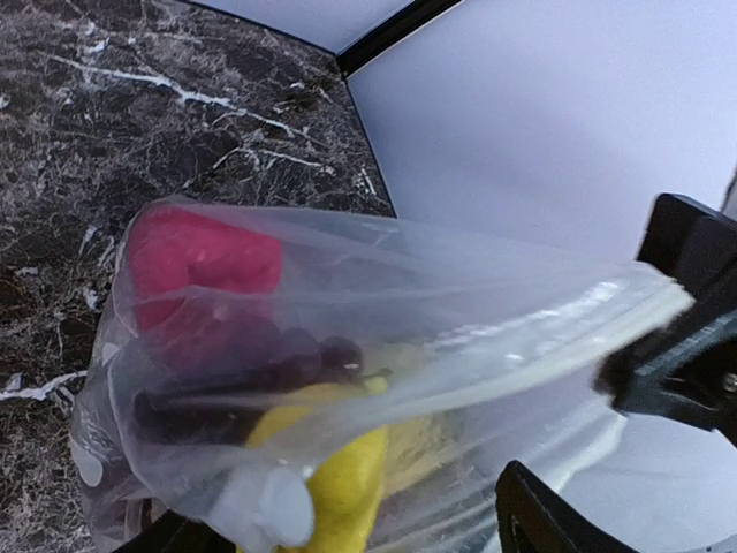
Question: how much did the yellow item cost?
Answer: Can't tell its price from the photo.

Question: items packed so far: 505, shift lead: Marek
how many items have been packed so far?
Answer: 505 items have been packed so far.

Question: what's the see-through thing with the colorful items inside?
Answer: It's a translucent plastic bag.

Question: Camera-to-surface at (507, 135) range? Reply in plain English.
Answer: Close to 19.0 in.

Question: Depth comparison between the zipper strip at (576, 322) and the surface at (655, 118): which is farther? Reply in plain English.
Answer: The surface at (655, 118), by depth.

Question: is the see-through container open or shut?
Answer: Open

